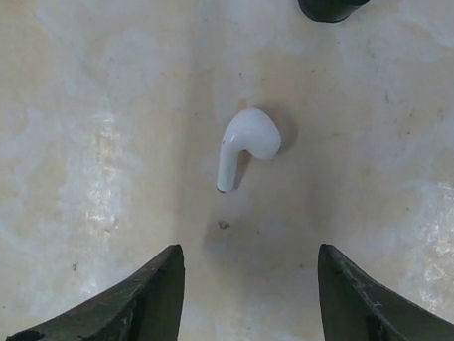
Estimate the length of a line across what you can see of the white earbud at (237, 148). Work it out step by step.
Physical span ~ 2.5 cm
Edge pixels: (219, 164), (272, 121)
Apparent span = sqrt((272 - 219)**2 + (164 - 121)**2) = 68 px
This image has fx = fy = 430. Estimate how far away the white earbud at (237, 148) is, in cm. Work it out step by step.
Depth = focal length * physical span / apparent span = 430 * 2.5 / 68 = 15.8 cm
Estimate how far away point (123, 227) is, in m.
0.166
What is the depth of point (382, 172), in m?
0.152
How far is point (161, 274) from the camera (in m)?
0.110
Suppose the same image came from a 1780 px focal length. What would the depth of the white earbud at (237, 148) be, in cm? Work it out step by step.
Depth = focal length * physical span / apparent span = 1780 * 2.5 / 68 = 65.4 cm
